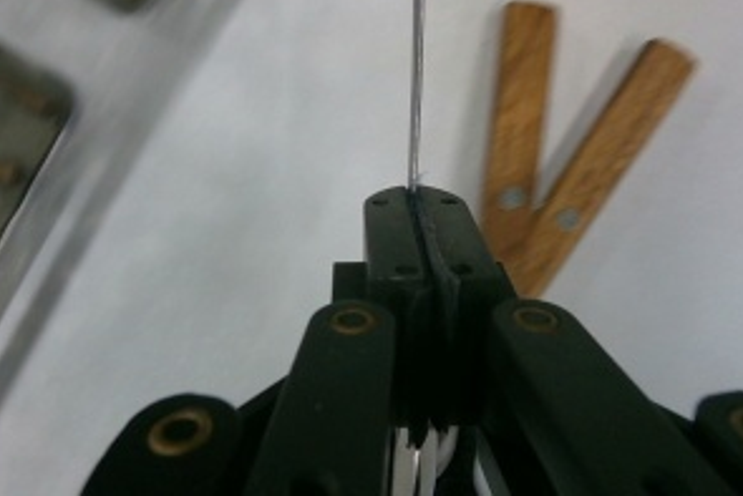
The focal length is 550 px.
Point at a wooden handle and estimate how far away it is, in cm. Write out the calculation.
Location: (530, 23)
Endpoints: (491, 128), (541, 134)
Span in the image = sqrt((541 - 491)^2 + (134 - 128)^2) = 50 px
Actual span: about 1.4 cm
Distance = focal length * actual span / span in the image = 550 * 1.4 / 50 = 15.4 cm
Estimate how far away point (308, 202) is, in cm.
16.7
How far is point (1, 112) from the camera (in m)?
0.14
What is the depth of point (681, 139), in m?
0.17
